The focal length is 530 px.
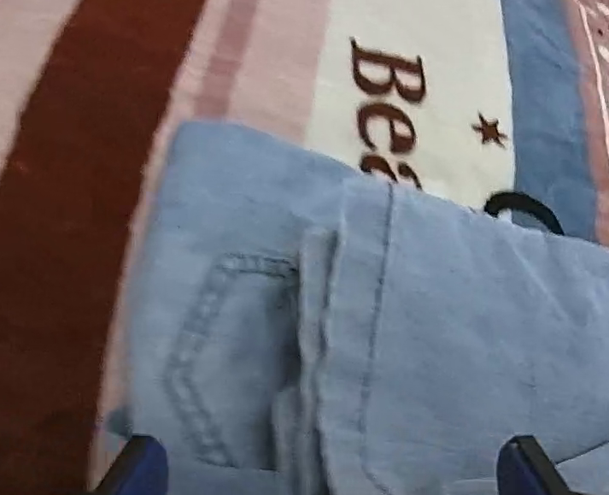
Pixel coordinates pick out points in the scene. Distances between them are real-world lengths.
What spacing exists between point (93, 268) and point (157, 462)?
0.446 feet

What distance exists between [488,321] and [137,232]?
0.162 meters

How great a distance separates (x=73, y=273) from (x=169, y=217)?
2.24 inches

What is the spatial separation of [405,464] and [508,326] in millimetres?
79

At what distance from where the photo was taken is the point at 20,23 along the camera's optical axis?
0.824 ft

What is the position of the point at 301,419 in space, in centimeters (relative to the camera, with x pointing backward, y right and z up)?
(-17.3, -0.1, -5.9)

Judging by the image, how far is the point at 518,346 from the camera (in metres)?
0.210

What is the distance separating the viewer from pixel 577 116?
36.6 centimetres

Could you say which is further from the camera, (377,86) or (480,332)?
(377,86)

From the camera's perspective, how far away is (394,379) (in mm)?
186

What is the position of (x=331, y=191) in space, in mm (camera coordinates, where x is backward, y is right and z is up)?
(-238, 12, 26)

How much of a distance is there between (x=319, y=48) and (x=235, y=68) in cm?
5.7

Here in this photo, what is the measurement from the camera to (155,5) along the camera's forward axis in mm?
280

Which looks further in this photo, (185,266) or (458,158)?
(458,158)

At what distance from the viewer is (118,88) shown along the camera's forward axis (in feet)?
0.839

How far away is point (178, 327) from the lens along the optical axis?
18.9cm

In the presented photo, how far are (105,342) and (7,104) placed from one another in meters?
0.136

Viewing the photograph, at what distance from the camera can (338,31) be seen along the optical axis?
0.312 metres

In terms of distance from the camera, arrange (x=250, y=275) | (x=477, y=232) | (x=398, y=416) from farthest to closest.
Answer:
1. (x=477, y=232)
2. (x=250, y=275)
3. (x=398, y=416)

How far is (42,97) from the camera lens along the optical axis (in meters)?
0.242

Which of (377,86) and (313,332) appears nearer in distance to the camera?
(313,332)

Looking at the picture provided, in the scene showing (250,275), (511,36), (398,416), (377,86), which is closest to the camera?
(398,416)

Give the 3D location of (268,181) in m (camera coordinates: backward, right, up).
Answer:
(-0.227, -0.016, 0.029)
